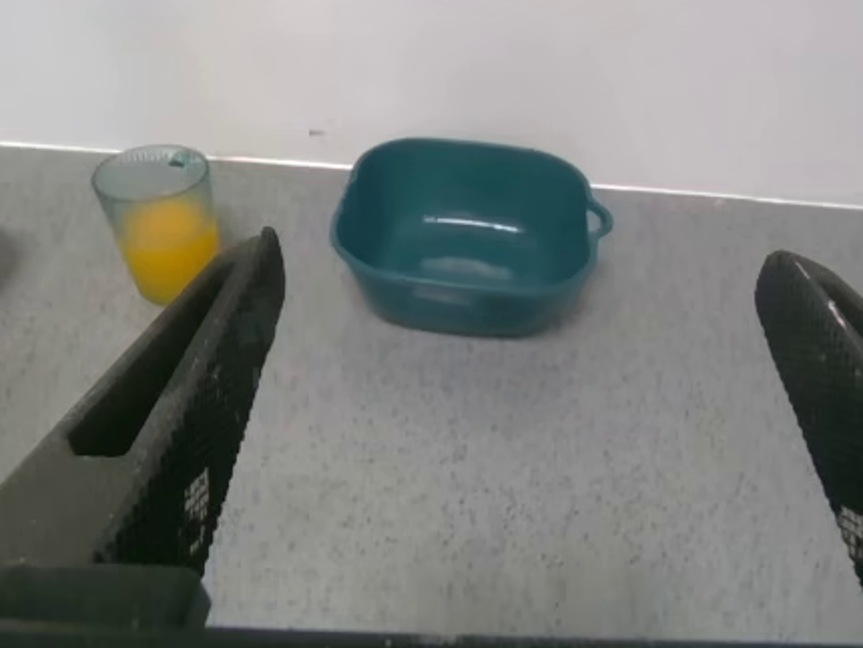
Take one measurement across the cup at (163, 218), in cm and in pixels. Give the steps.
Real size ~ 7.5 cm
Edges: (117, 239), (211, 198)
Apparent size = sqrt((211 - 117)**2 + (239 - 198)**2) = 103 px
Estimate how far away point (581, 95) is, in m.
0.667
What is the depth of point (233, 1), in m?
0.622
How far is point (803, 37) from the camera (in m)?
0.620
